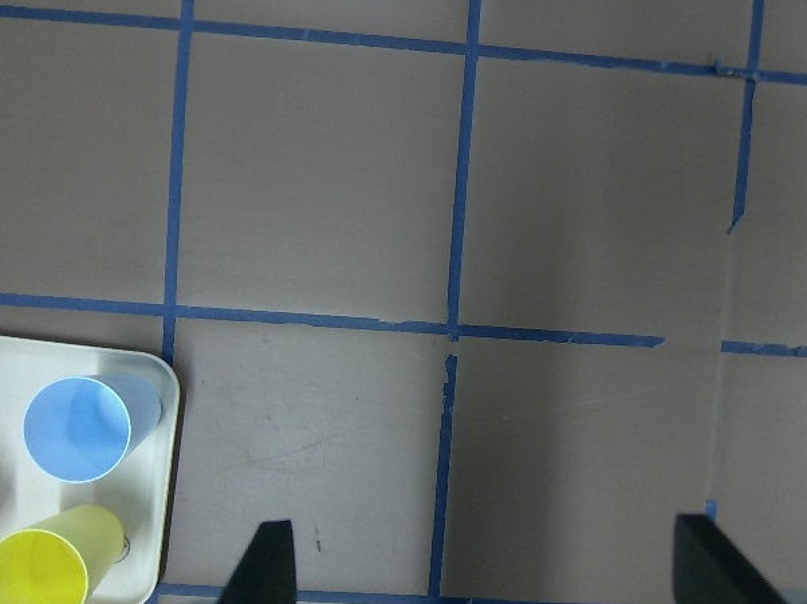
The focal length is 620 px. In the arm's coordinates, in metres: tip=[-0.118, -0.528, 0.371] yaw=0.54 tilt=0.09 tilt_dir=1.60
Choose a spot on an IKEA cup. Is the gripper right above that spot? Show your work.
IKEA cup: pixel (85, 422)
Where the gripper would land: (429, 361)
Gap right in the picture ≈ -0.263 m
Gap up in the picture ≈ -0.036 m
Picture right, in the arm's axes = (cos(yaw), sin(yaw)) = (cos(0.54), sin(0.54)) = (0.858, 0.514)
Picture up, in the arm's axes = (-sin(yaw), cos(yaw)) = (-0.514, 0.858)
Move = gap right × picture right + gap up × picture up = -0.263 × (0.858, 0.514) + (-0.036) × (-0.514, 0.858) = (-0.207, -0.166) m
New position = tip + move = (-0.118, -0.528) + (-0.207, -0.166) = (-0.325, -0.694) m
Length of the move = √((-0.207)² + (-0.166)²) = 0.265 m
Lined up (within 0.02 m)? 0.265 ≥ 0.02, so no
